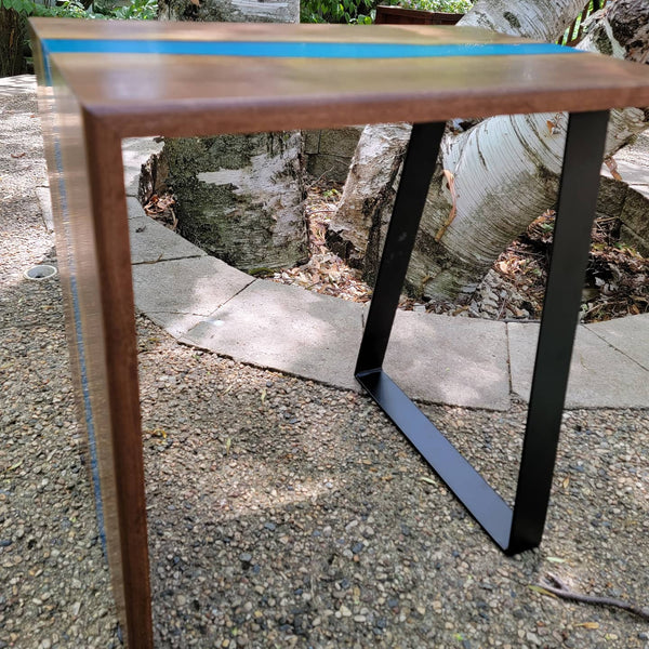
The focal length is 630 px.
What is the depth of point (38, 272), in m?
2.69
